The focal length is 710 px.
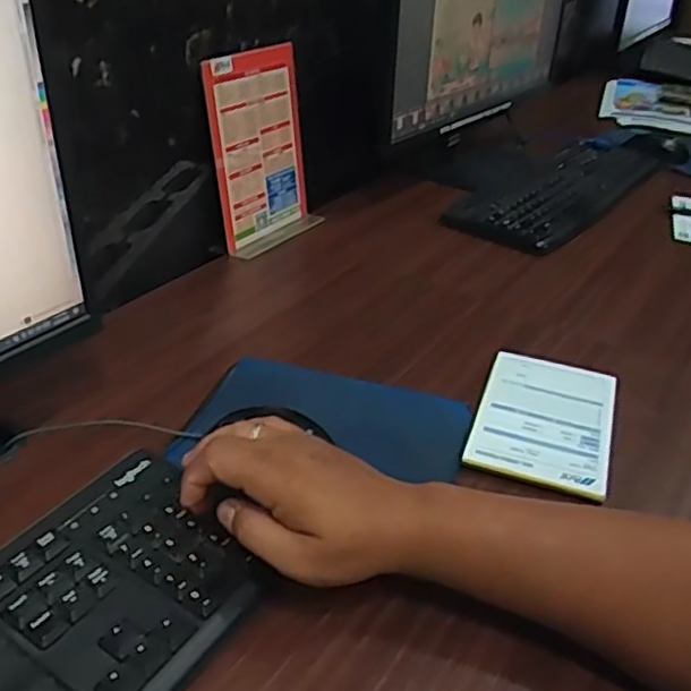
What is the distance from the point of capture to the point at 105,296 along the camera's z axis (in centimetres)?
74.0

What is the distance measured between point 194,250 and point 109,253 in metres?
0.130

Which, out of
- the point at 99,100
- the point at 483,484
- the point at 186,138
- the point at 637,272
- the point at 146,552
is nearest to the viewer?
the point at 146,552

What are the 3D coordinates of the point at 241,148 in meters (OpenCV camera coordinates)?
(-0.118, -0.225, 0.816)

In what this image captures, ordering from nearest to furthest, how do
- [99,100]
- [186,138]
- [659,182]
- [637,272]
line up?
[99,100] < [186,138] < [637,272] < [659,182]

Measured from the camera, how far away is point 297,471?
0.406m

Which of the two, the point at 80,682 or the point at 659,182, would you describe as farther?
the point at 659,182

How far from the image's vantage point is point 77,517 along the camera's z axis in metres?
0.461

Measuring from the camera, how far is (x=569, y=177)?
1.032 m

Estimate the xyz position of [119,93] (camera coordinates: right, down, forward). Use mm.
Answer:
(-212, -236, 669)

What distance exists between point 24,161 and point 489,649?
0.418 meters

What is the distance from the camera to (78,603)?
40.7cm

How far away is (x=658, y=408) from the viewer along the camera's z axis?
604 mm

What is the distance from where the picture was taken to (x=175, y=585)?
42.1 centimetres

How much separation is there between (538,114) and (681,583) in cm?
131.6

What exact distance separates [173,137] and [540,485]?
0.506m

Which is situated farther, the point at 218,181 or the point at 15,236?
the point at 218,181

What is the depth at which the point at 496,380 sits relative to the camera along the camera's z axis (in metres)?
0.634

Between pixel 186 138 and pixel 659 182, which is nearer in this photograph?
pixel 186 138

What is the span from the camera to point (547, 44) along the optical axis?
118.1 cm

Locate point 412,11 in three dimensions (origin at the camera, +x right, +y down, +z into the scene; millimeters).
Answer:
(83, -412, 883)

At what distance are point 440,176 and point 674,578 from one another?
0.748 m

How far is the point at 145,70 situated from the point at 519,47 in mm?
682
